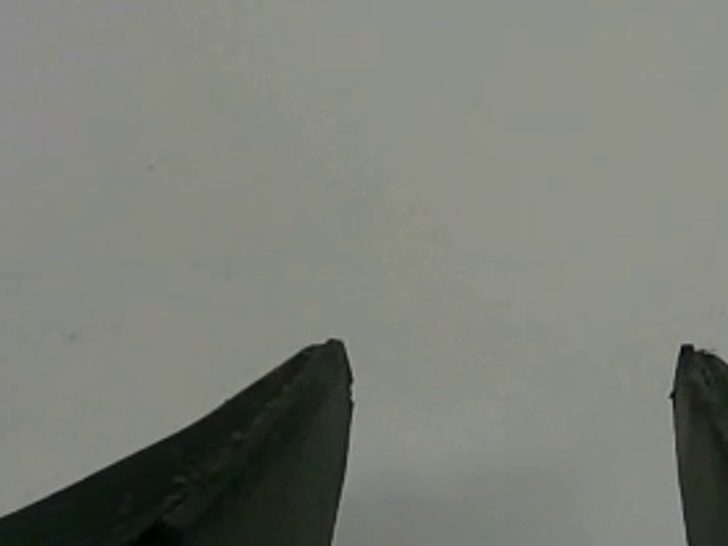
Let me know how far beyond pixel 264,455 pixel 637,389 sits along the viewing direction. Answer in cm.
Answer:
About 19.6 cm
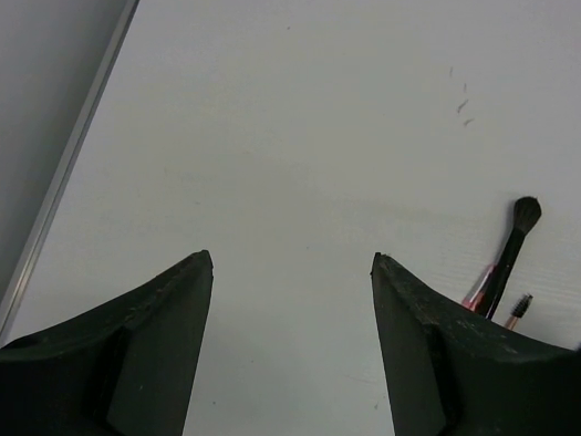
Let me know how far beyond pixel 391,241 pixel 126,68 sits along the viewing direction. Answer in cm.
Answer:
About 8.2 cm
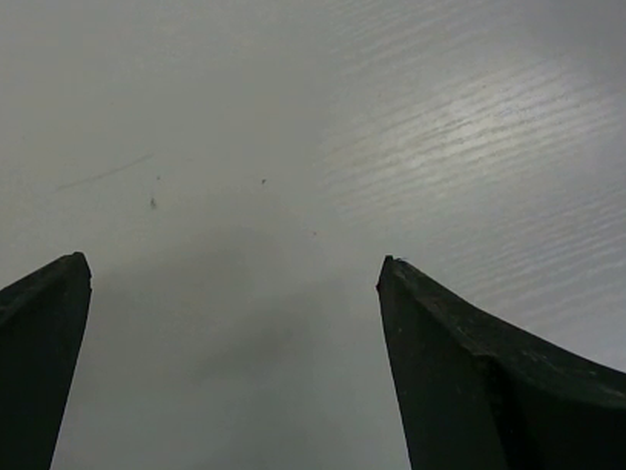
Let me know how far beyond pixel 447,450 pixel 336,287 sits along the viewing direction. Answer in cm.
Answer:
About 11.1 cm
